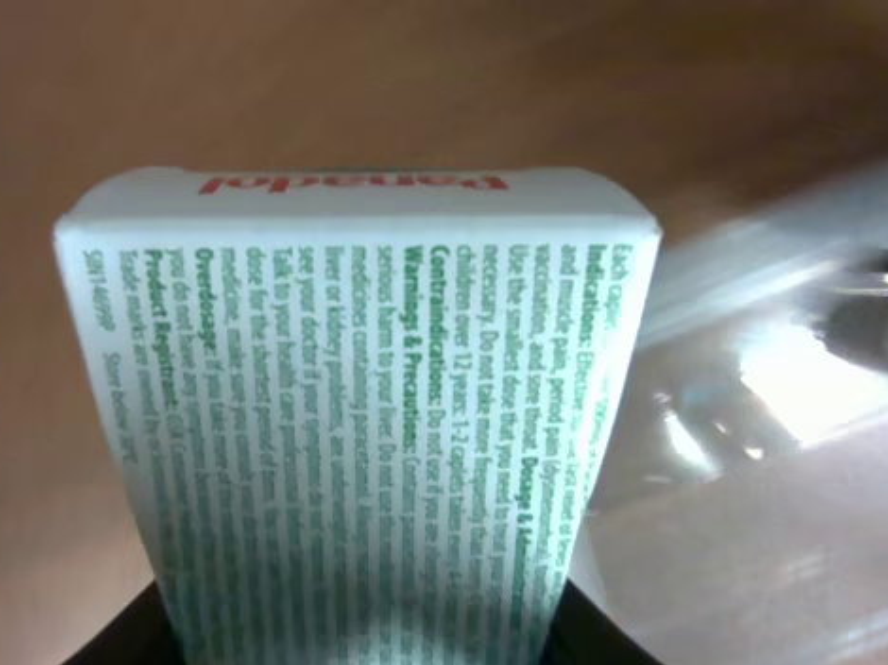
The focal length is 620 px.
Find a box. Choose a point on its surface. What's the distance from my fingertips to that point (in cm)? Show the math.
Where the fingertips would meet: pixel (358, 558), depth: about 9.5 cm
Box: pixel (358, 329), depth: about 5.3 cm
Ahead = object depth - fingertip depth = 5.3 - 9.5 = -4.2 cm
Right of the fingertips: about 0.0 cm
Down from the fingertips: about -3.5 cm
Distance = sqrt(ahead^2 + right^2 + down^2) = sqrt((-4.2)^2 + 0.0^2 + (-3.5)^2) = 5.5 cm
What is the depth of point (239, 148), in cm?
25.0
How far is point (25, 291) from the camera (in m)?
0.257
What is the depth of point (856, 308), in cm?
27.9
